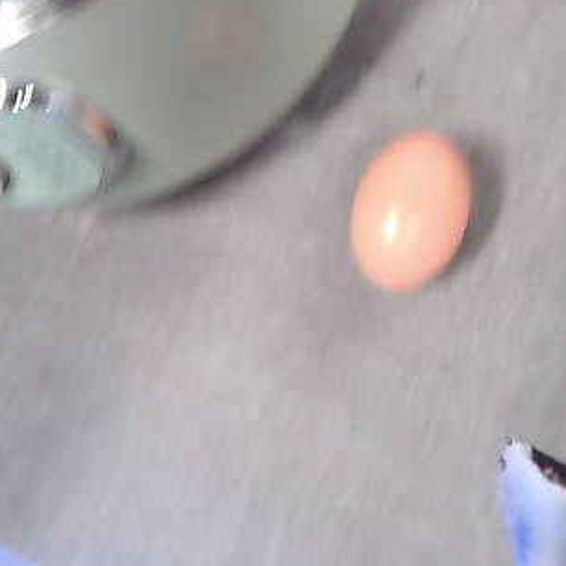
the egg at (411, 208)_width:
4 centimeters
